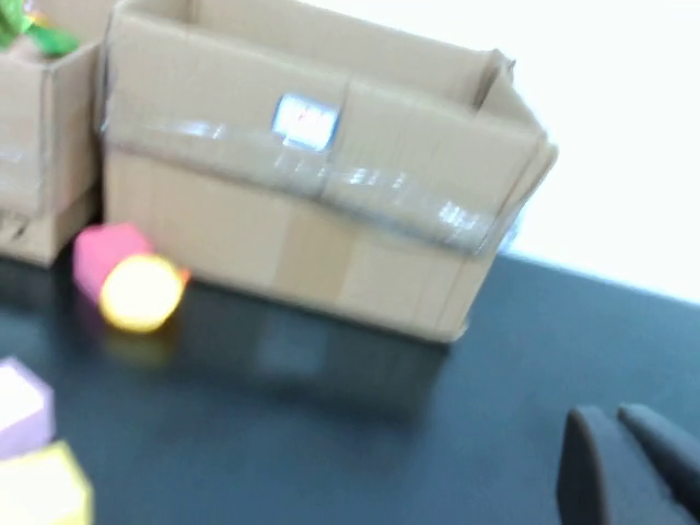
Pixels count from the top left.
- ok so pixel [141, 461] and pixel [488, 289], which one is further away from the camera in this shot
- Pixel [488, 289]
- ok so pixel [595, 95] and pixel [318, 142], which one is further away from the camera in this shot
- Pixel [595, 95]
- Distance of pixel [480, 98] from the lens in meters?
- 0.567 m
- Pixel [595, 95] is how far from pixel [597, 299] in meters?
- 0.190 m
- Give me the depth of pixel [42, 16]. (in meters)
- 0.574 m
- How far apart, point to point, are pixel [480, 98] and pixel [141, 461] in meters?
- 0.395 m
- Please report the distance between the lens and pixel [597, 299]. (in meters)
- 0.642 m
